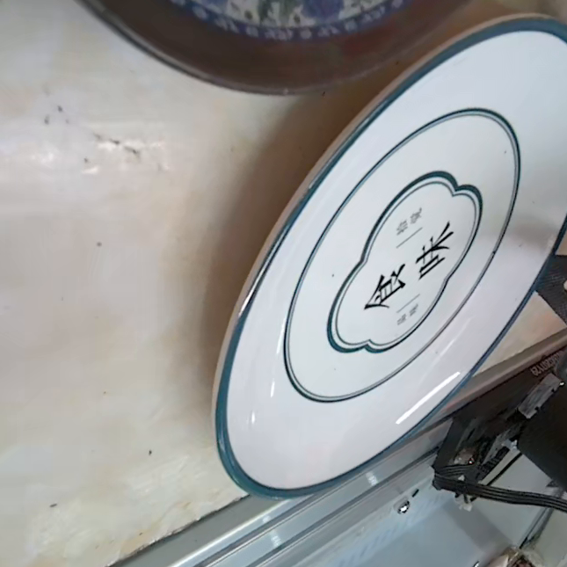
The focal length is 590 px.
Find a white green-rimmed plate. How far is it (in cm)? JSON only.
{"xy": [421, 228], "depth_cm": 20.8}
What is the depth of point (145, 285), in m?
0.152
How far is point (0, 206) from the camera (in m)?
0.118
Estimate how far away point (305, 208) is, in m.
0.162
